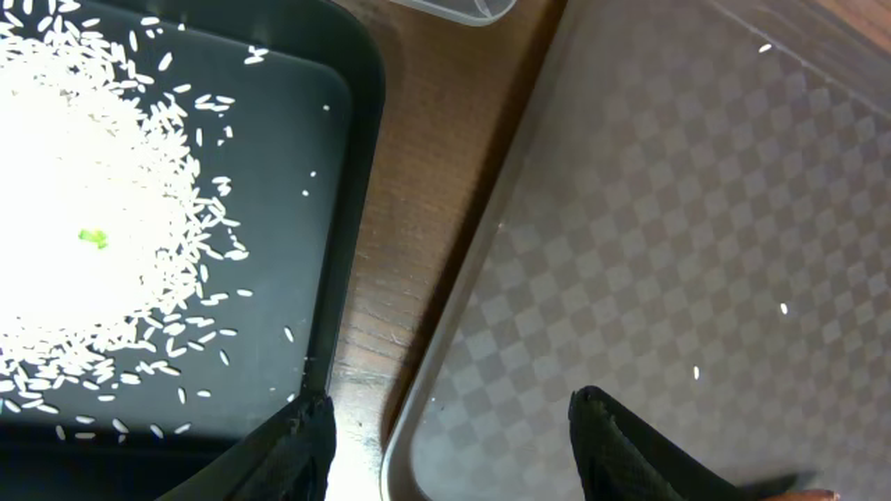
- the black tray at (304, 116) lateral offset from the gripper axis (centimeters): left by 5.6
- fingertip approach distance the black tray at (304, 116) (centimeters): 11.2
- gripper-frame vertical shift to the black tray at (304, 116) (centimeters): up by 4.2
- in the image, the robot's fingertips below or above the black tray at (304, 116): below
